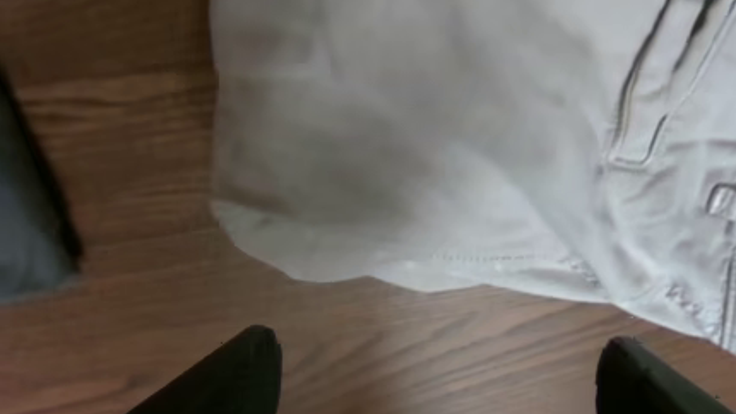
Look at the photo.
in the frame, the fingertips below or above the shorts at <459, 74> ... below
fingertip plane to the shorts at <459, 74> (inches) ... 4.2
